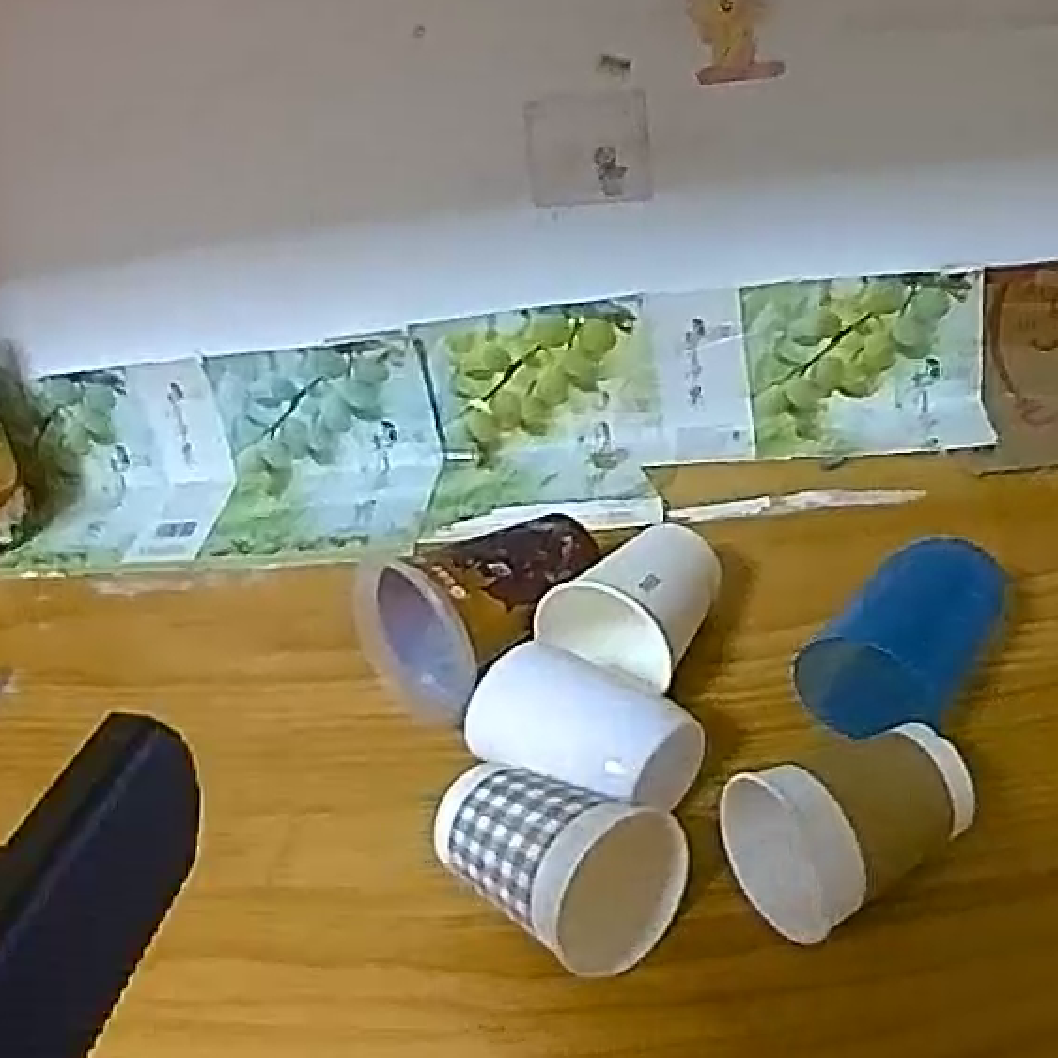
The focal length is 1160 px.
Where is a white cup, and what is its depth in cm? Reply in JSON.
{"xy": [575, 728], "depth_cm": 46.8}
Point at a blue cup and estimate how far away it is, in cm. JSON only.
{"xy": [904, 636], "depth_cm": 48.8}
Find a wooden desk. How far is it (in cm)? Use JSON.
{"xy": [329, 1047], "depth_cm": 38.1}
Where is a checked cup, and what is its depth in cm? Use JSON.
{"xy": [557, 855], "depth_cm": 38.9}
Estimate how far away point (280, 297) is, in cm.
71.8
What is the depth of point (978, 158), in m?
0.682
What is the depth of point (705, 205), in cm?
69.5
